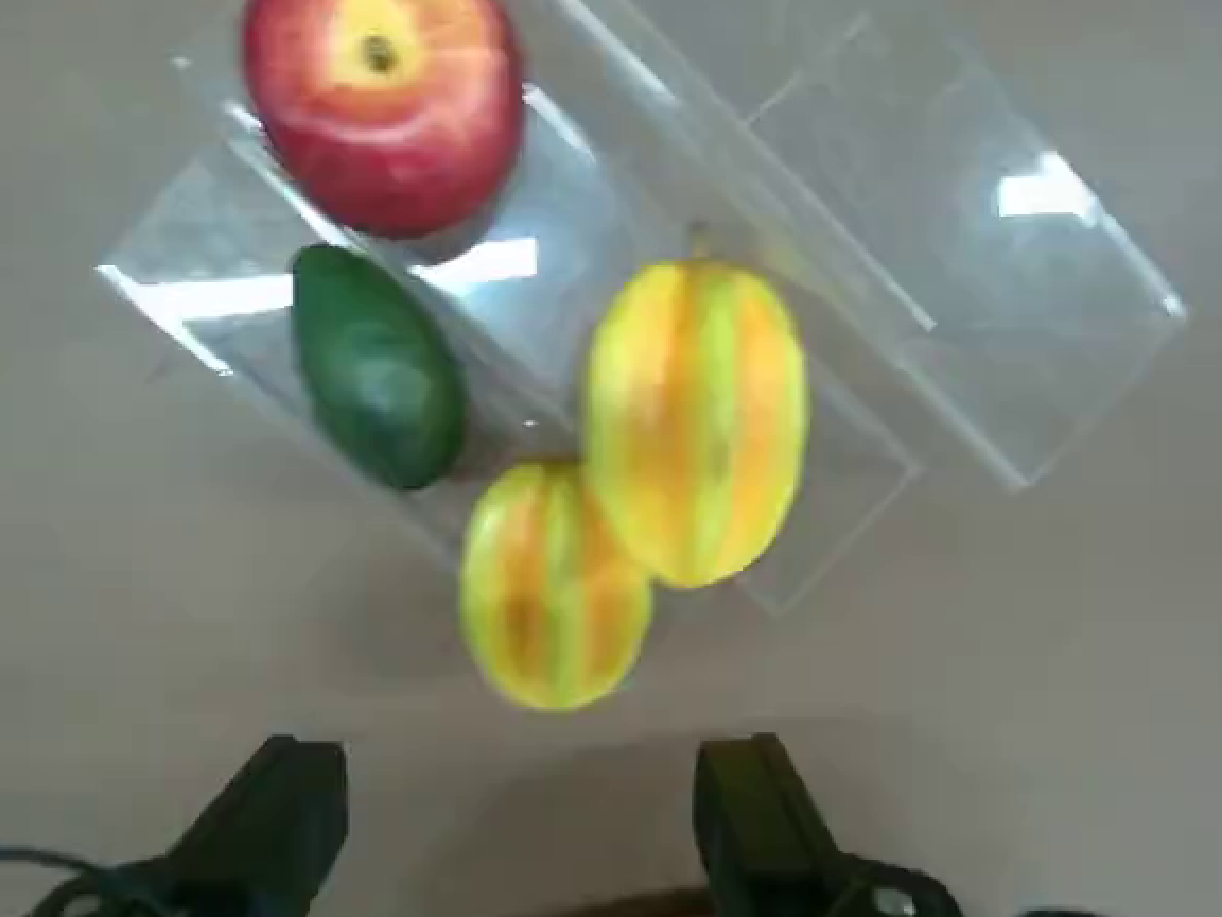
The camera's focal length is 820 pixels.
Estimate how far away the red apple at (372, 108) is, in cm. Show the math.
Real size ≈ 6.9 cm
Edges: (255, 108), (522, 108)
Size in the image = 522 − 255 = 267 px
Distance from the camera = focal length × real size ÷ size in the image = 820 × 6.9 ÷ 267 = 21.2 cm
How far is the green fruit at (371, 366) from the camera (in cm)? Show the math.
Real size ≈ 9.6 cm
Edges: (297, 254), (442, 473)
Size in the image = √((442 − 297)² + (473 − 254)²) = 263 px
Distance from the camera = focal length × real size ÷ size in the image = 820 × 9.6 ÷ 263 = 29.9 cm
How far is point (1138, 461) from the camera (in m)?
0.427
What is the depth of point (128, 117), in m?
0.340
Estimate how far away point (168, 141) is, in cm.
34.3
